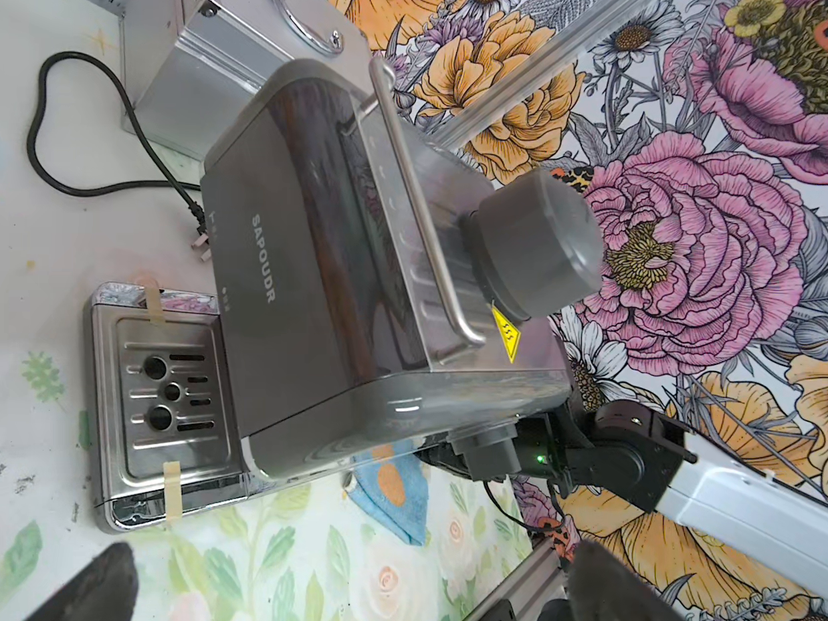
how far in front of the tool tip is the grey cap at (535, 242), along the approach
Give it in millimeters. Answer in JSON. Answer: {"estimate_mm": 148}
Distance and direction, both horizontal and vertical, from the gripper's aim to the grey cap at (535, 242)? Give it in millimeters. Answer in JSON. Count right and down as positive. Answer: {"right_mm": 86, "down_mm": -19}
